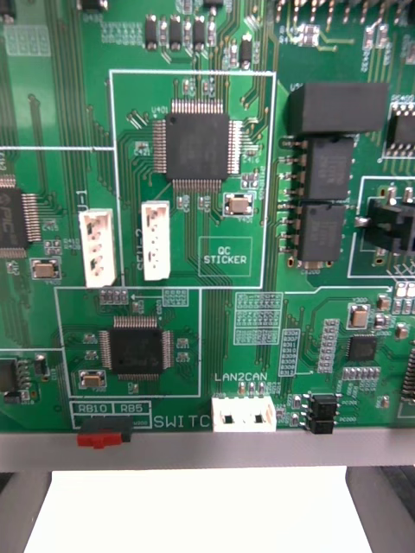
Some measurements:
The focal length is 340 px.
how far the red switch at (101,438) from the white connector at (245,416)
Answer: Approx. 2.8 cm.
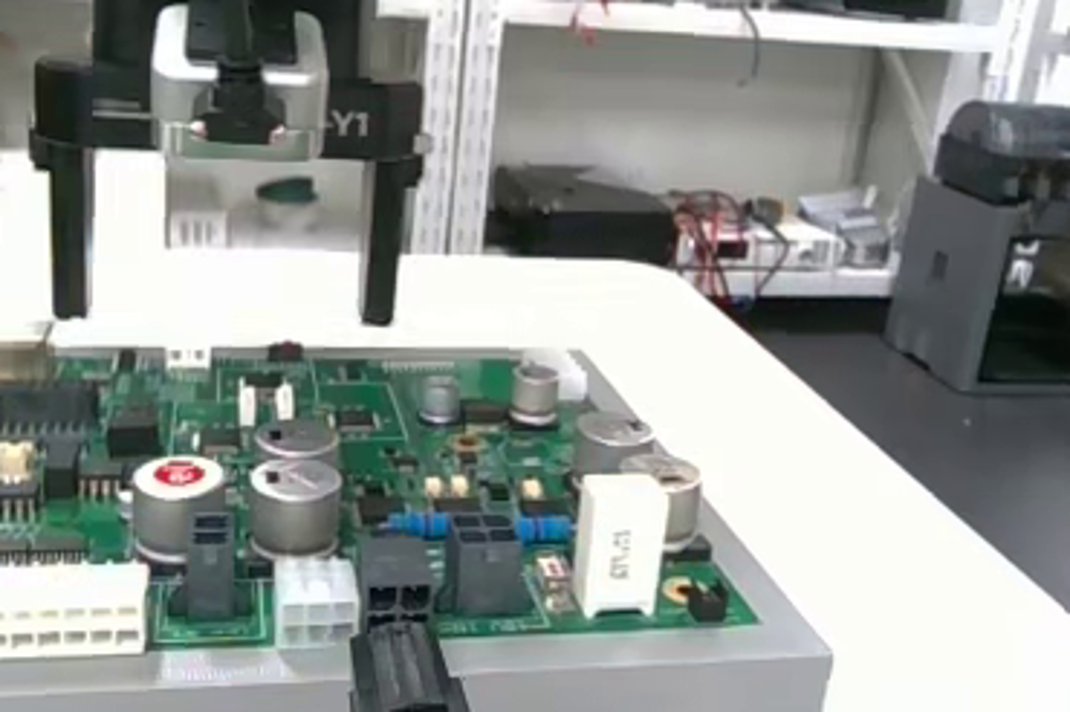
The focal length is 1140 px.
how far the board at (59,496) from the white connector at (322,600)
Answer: Approx. 8.4 cm.
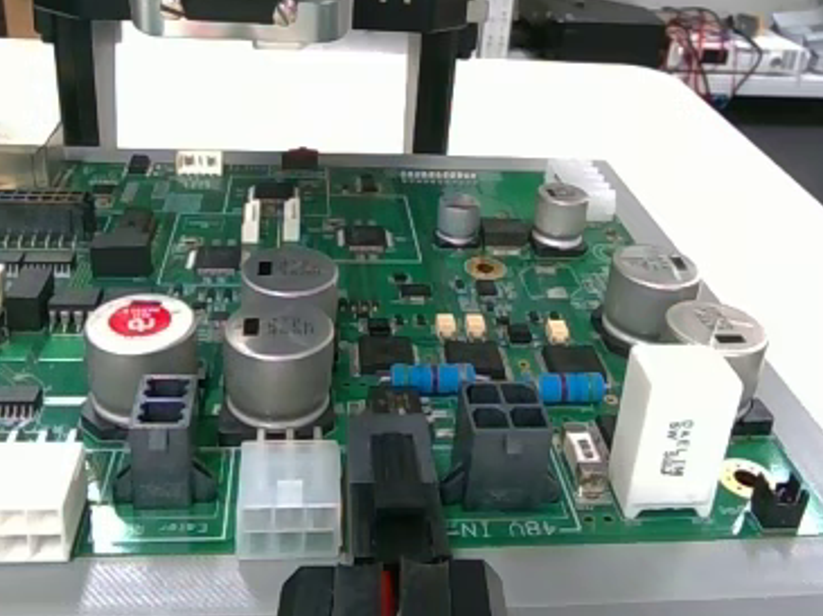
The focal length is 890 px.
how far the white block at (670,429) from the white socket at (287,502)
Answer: Approx. 5.6 cm.
